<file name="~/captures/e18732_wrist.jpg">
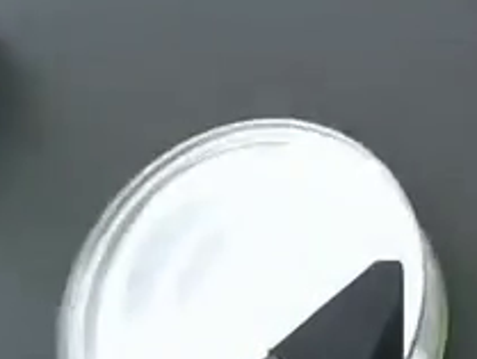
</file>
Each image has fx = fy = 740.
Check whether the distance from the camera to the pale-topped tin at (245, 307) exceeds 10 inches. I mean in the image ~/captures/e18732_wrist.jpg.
No
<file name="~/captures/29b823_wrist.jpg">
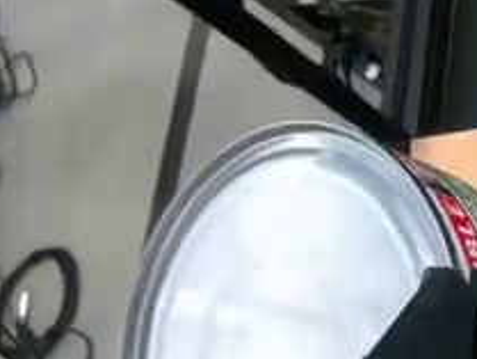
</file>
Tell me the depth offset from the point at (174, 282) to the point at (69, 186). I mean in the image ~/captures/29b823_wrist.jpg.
73.7 inches
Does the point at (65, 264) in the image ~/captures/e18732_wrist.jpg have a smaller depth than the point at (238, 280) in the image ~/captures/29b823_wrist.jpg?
No
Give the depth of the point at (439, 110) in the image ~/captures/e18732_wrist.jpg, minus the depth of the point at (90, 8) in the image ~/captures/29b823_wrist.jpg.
-79.6 inches
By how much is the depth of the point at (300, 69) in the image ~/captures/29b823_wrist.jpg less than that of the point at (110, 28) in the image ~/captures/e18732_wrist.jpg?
2.2 inches
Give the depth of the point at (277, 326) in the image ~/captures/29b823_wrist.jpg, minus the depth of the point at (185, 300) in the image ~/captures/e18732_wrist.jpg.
-1.5 inches
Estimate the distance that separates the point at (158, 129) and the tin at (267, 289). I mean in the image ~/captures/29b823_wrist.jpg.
68.2 inches
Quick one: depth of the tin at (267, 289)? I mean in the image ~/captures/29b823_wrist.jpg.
5.4 inches
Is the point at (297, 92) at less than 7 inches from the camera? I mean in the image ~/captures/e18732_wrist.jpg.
No
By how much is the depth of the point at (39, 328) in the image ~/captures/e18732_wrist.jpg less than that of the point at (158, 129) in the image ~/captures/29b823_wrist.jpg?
64.0 inches
